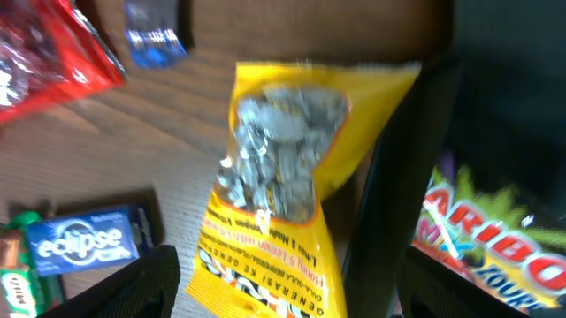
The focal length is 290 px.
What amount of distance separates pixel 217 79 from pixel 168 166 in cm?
6.9

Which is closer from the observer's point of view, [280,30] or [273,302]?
[273,302]

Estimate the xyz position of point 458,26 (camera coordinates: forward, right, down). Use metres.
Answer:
(0.109, 0.066, -0.051)

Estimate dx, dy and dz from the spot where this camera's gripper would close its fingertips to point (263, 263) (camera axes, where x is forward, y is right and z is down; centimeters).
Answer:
(4.8, -1.0, 1.8)

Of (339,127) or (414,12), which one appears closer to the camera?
(339,127)

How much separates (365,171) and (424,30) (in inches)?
3.72

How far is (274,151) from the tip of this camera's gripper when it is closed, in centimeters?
5.7

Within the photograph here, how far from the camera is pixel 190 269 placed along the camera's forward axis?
0.676 feet

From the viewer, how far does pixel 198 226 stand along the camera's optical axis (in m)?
0.20

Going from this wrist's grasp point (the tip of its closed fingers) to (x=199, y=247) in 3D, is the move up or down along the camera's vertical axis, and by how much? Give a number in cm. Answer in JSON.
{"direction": "down", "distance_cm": 2.0}

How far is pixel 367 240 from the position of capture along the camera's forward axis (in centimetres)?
16.7

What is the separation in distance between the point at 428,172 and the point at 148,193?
0.590 feet

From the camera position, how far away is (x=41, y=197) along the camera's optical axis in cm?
21.2

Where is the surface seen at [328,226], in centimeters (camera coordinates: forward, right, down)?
(19.3, 2.9, 4.5)

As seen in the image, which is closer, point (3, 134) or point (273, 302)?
point (273, 302)

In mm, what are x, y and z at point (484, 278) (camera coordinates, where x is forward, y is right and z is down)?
(161, 113, 68)

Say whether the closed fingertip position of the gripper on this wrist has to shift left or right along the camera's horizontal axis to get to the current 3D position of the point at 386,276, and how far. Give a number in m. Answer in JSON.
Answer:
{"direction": "right", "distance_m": 0.048}

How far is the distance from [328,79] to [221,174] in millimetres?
75

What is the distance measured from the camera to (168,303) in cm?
8.9

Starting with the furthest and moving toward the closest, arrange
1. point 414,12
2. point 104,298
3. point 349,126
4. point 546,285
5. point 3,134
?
point 3,134, point 414,12, point 546,285, point 349,126, point 104,298

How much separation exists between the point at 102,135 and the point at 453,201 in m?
0.23

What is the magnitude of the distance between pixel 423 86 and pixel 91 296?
0.14 metres

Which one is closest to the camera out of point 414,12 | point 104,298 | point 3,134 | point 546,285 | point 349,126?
point 104,298

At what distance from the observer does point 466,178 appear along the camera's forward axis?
15.2cm

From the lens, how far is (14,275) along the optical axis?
0.647 feet

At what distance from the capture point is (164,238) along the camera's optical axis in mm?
205

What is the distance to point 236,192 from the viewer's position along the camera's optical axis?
0.15 m
